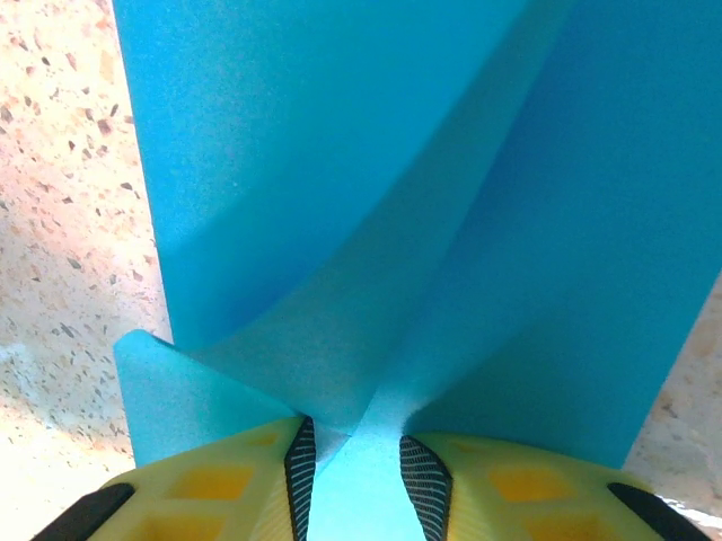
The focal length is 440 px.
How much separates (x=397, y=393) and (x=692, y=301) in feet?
0.163

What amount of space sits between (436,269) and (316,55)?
0.036m

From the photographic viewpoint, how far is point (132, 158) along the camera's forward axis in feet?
0.275

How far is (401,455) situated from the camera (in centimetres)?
8.9

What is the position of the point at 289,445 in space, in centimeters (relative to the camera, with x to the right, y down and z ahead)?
(-1.2, 2.9, 7.5)

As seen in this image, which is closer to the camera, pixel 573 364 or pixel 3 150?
pixel 573 364

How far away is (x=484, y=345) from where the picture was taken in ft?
0.246

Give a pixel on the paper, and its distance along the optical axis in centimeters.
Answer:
(395,169), 6.4 centimeters

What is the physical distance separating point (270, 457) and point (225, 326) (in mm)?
29

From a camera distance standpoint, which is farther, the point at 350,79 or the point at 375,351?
the point at 375,351

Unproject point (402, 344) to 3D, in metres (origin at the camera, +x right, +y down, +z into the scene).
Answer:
(0.007, 0.012, 0.079)

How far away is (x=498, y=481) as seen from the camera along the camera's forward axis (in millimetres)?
66

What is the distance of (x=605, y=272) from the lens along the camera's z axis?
2.54 inches

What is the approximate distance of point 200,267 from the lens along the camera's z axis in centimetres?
8.4

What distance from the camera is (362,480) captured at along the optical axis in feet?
0.312

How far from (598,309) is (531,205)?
0.80 inches

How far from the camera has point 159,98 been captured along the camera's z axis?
0.071m
